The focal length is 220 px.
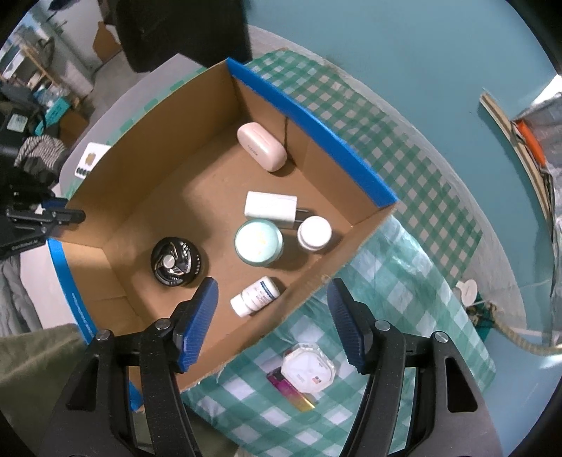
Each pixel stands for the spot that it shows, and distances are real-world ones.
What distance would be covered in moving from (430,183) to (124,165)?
0.816 meters

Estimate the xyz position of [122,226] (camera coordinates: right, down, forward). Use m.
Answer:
(-0.222, -0.001, 0.265)

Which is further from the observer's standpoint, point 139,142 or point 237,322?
point 237,322

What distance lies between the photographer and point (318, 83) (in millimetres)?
685

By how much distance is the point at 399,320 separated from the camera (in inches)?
8.99

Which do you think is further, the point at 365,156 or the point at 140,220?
the point at 365,156

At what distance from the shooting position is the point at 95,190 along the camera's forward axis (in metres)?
0.185

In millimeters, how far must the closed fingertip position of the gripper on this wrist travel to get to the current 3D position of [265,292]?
94

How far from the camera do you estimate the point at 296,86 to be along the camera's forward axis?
0.696 m

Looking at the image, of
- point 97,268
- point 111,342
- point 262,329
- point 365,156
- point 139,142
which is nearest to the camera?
point 111,342

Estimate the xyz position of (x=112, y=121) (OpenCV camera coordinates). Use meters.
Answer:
(-0.320, -0.213, 0.308)

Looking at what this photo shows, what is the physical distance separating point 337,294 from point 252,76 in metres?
0.200

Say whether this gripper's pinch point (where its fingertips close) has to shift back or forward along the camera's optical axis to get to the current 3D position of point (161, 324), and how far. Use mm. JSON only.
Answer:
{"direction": "back", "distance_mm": 57}

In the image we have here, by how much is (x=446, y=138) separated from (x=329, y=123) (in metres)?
0.414

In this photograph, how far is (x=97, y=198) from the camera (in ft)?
0.639

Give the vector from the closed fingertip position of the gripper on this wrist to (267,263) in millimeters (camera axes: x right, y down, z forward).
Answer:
(-5, -5, 60)

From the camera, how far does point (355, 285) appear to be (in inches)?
9.46

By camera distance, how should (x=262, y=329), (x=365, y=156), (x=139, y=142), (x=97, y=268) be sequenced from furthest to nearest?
(x=365, y=156) → (x=97, y=268) → (x=139, y=142) → (x=262, y=329)

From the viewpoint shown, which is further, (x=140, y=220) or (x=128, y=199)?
(x=140, y=220)

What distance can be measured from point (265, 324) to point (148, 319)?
0.192 metres

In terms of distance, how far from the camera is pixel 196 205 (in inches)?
10.44

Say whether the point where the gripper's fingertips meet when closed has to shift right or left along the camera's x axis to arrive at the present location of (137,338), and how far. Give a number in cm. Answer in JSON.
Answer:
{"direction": "left", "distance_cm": 5.6}

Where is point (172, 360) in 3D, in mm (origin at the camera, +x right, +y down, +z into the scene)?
(-34, 45, 58)

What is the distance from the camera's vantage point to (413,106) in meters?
0.517

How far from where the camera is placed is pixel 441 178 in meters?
0.582

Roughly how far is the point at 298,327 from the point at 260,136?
0.755 ft

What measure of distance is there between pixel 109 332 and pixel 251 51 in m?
1.337
